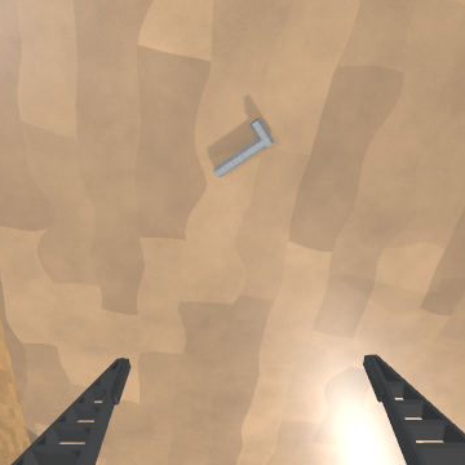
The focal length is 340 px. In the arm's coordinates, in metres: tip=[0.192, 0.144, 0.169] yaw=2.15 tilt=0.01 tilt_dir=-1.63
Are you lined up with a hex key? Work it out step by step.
Hex key: at (247, 150)
Where the gripper would land: (243, 224)
Error right in the picture ≈ 0.004 m
Error up in the picture ≈ 0.054 m
Picture right, in the arm's axes = (cos(yaw), sin(yaw)) = (cos(2.15), sin(2.15)) = (-0.547, 0.837)
Picture up, in the arm's axes = (-sin(yaw), cos(yaw)) = (-0.837, -0.547)
Move = error right × picture right + error up × picture up = 0.004 × (-0.547, 0.837) + 0.054 × (-0.837, -0.547) = (-0.047, -0.026) m
New position = tip + move = (0.192, 0.144) + (-0.047, -0.026) = (0.145, 0.118) m
Distance to move = √((-0.047)² + (-0.026)²) = 0.054 m
Lined up (within 0.02 m)? 0.054 ≥ 0.02, so no
